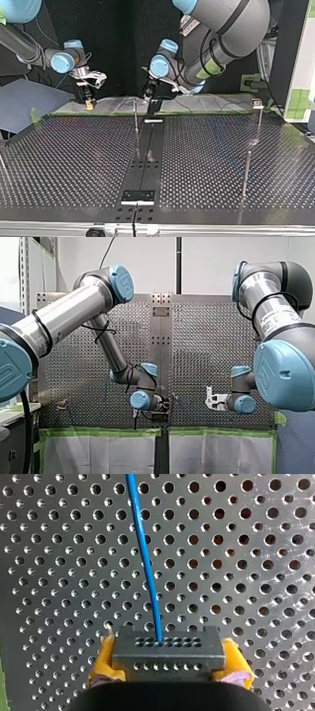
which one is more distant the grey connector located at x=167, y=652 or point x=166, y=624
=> point x=166, y=624
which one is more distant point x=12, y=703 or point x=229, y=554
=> point x=12, y=703
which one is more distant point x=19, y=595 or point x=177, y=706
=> point x=19, y=595
